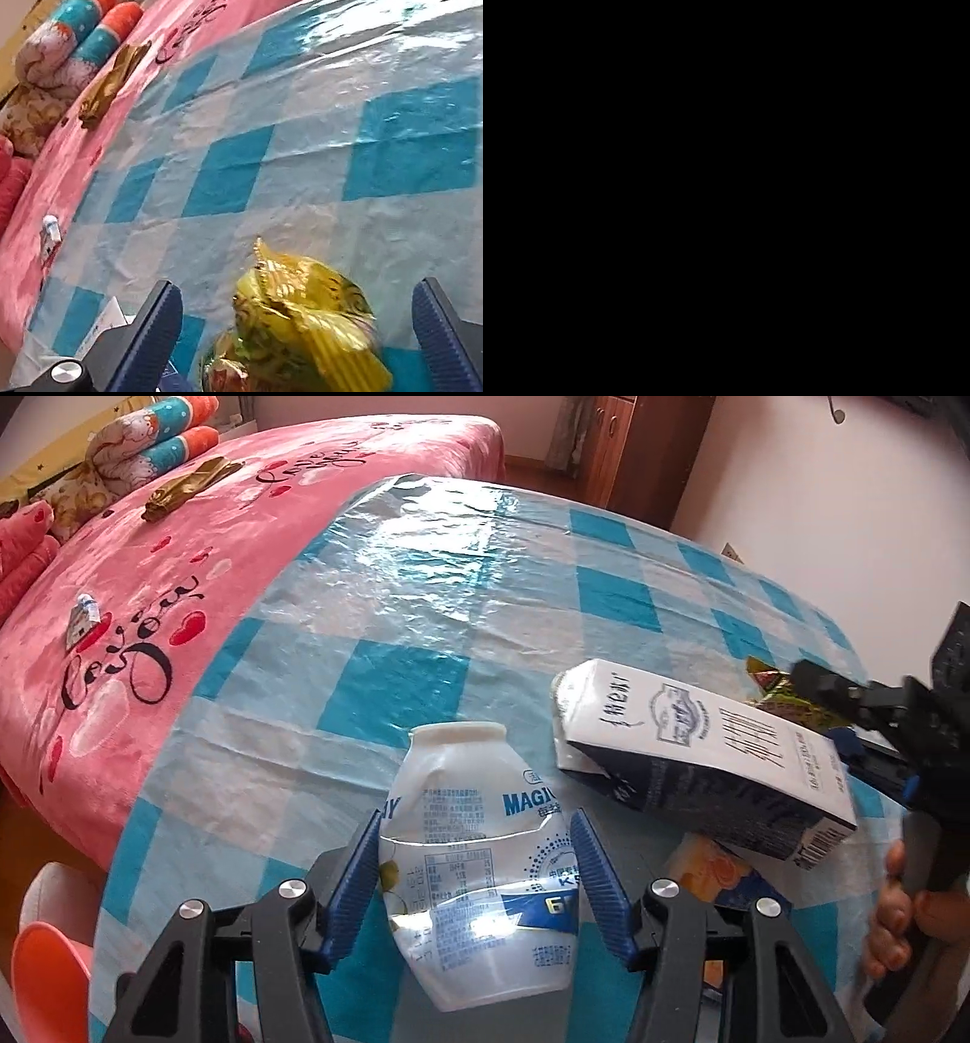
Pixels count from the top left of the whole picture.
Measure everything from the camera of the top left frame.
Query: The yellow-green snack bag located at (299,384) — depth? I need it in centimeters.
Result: ~10.4 cm.
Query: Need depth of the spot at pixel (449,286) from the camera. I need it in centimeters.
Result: ~11.4 cm.
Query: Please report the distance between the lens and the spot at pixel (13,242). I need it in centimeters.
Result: ~134.8 cm.
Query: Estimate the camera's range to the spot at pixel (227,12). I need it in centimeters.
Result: ~76.1 cm.
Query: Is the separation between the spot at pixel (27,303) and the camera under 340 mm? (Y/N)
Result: N.
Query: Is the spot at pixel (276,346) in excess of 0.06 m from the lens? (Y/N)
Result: Y.
